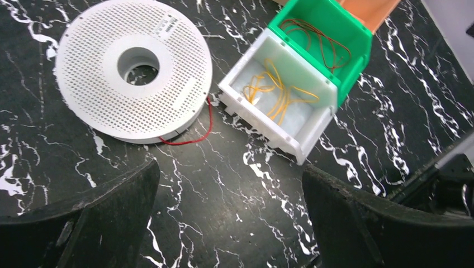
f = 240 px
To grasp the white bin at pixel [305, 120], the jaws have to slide right.
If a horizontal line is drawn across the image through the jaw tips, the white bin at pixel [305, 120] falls above it.
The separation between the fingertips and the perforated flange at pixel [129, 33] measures 272 millimeters.
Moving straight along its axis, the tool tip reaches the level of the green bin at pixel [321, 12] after 344 millimeters.
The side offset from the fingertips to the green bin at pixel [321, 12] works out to 155 millimeters right.
